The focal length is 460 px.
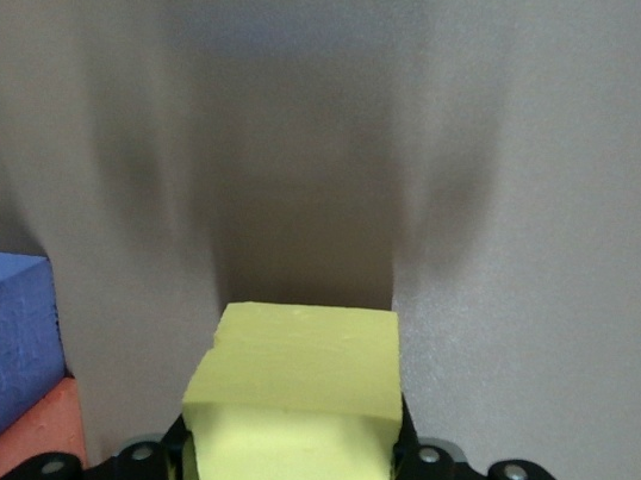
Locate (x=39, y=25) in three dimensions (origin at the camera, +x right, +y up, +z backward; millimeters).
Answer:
(-99, 75, -165)

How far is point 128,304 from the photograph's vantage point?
196mm

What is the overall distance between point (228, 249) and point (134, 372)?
0.077 metres

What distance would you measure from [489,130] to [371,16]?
2.14 inches

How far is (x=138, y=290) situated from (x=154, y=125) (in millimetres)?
68

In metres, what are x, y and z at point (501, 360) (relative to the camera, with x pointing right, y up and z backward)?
(0.072, -0.048, -0.182)

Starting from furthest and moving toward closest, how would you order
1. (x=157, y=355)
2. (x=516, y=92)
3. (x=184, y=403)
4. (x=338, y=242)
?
(x=157, y=355)
(x=338, y=242)
(x=516, y=92)
(x=184, y=403)

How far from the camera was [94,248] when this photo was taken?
190 mm

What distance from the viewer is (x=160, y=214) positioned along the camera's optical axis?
0.181 meters

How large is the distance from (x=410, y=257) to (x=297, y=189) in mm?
49

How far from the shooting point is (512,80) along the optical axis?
0.495 feet

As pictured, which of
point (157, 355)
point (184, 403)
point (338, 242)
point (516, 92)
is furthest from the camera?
point (157, 355)

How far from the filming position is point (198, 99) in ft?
0.544

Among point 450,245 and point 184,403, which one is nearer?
point 184,403

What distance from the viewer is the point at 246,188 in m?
0.173

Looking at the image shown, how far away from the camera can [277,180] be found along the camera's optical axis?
17.1 centimetres

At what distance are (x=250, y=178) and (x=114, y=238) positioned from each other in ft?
0.207

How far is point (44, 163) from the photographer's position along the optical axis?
18.1 centimetres

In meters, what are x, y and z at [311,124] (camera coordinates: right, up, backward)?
(-0.003, 0.040, -0.163)

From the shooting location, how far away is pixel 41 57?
0.552 feet

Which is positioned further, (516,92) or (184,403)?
(516,92)

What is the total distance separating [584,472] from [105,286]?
22.0cm

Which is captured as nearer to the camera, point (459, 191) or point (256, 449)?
point (256, 449)
